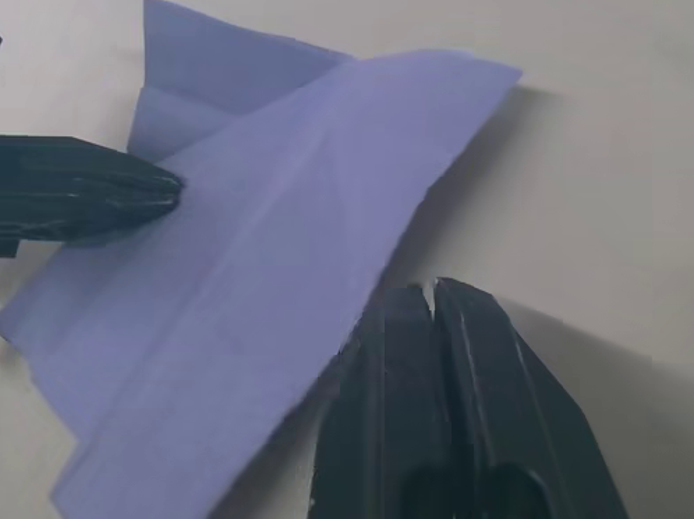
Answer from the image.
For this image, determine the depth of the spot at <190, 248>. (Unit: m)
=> 0.175 m
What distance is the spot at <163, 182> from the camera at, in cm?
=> 18.5 cm
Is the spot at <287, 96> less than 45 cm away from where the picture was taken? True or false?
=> true
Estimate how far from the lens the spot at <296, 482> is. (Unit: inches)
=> 4.5 in
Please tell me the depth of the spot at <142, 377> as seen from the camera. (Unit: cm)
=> 15.7 cm
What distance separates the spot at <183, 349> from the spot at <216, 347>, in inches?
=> 0.5 in
